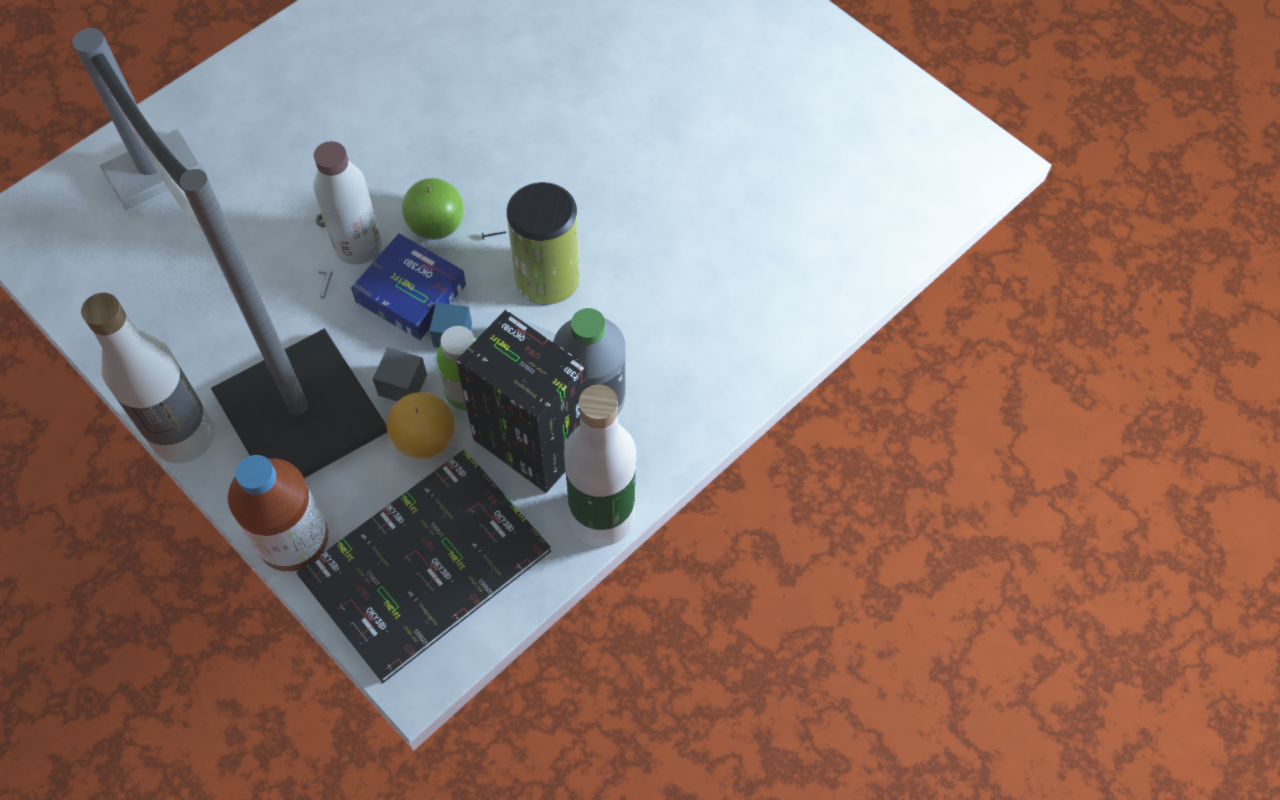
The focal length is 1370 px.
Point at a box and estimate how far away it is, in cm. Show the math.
Position in the image: (408, 285)
Edges: (388, 320), (429, 251)
Span in the image = √((429 - 388)² + (320 - 251)²) = 80 px
True span ≈ 8.2 cm
Distance from the camera = focal length × true span / span in the image = 1370 × 8.2 / 80 = 140.4 cm
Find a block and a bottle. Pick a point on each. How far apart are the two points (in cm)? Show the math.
Block: pixel (399, 374), depth ≈ 128.8 cm
Bottle: pixel (148, 383), depth ≈ 115.7 cm
Difference in the image plane ≈ 19.0 cm
Depth difference = 128.8 - 115.7 = 13.1 cm
Total distance = √(difference in the image plane² + depth difference²) = √(19.0² + 13.1²) = 23.1 cm
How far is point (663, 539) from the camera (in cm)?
202.9
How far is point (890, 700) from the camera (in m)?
1.922
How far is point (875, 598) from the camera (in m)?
1.991
